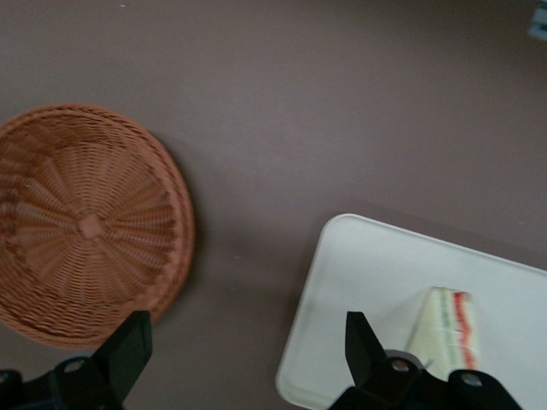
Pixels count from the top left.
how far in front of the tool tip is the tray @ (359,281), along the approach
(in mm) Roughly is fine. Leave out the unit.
255
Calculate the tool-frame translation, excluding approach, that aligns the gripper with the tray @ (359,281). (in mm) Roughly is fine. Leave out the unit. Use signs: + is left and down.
[-122, 85]
